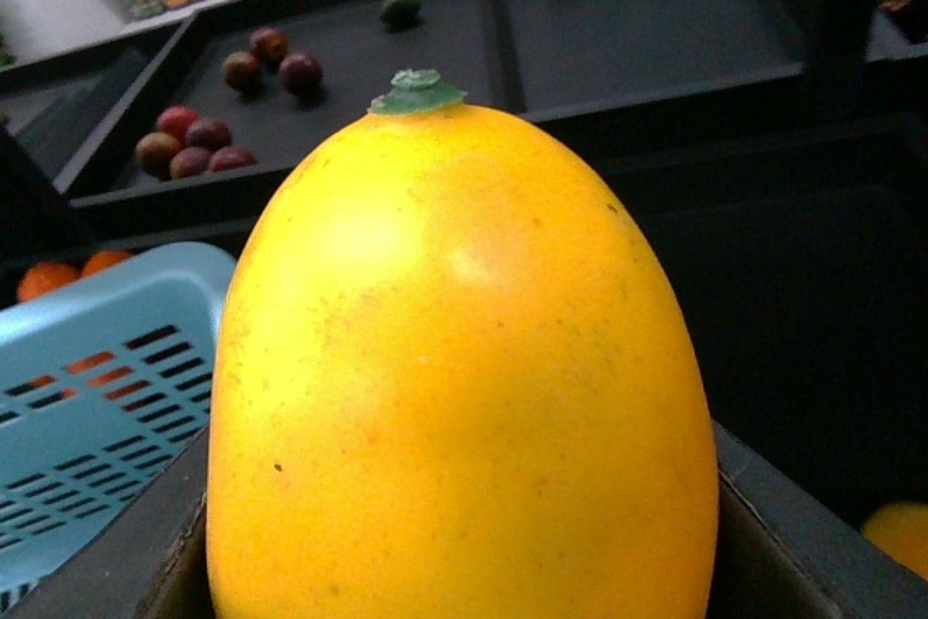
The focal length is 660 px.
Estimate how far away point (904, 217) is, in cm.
63.1
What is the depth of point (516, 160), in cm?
7.1
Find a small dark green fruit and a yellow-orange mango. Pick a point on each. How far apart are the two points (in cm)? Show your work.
Small dark green fruit: pixel (398, 12), depth ≈ 128.0 cm
Yellow-orange mango: pixel (454, 363), depth ≈ 6.1 cm
Gap across the image ≈ 49.1 cm
Depth gap = 128.0 - 6.1 = 121.9 cm
Straight-line distance = √(gap across the image² + depth gap²) = √(49.1² + 121.9²) = 131.4 cm
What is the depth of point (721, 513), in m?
0.08
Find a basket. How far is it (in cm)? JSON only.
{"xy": [28, 431], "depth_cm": 31.4}
